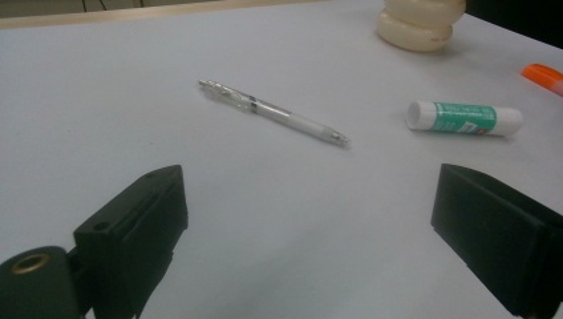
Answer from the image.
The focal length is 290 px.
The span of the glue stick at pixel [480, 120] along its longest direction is 9.9 cm.
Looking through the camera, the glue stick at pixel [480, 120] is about 25.0 cm away.
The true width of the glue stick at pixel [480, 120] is 2.5 cm.
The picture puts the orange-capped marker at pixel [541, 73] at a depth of 35.5 cm.
